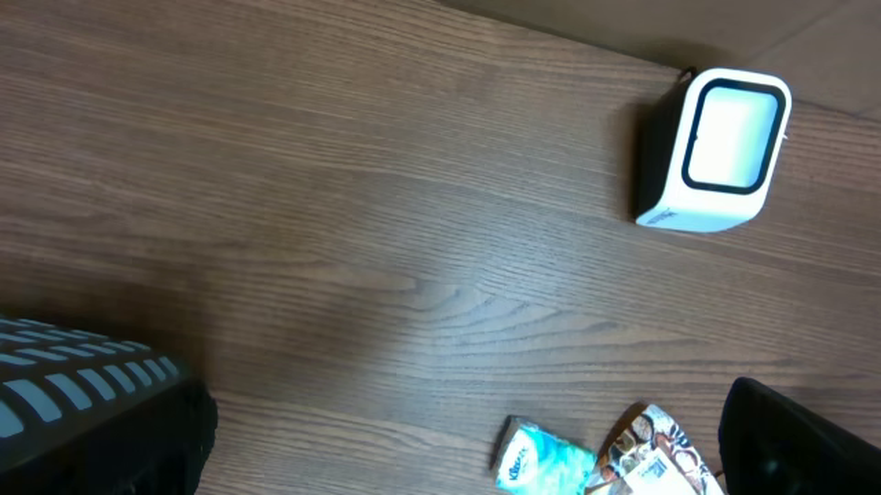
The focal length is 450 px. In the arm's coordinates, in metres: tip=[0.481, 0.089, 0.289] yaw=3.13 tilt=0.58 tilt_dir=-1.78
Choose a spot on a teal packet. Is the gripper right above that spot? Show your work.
Teal packet: at (543, 465)
Where the gripper would land: (396, 324)
Gap right in the image ≈ 0.119 m
Gap up in the image ≈ -0.111 m
Image right, in the arm's axes = (cos(yaw), sin(yaw)) = (cos(3.13), sin(3.13)) = (-1.000, 0.012)
Image up, in the arm's axes = (-sin(yaw), cos(yaw)) = (-0.012, -1.000)
Move = gap right · image right + gap up · image up = 0.119 · (-1.000, 0.012) + (-0.111) · (-0.012, -1.000) = (-0.118, 0.112) m
Goal = tip + move = (0.481, 0.089) + (-0.118, 0.112) = (0.363, 0.201) m
Distance to move = √((-0.118)² + 0.112²) = 0.163 m
Lined up (within 0.02 m)? 0.163 ≥ 0.02, so no
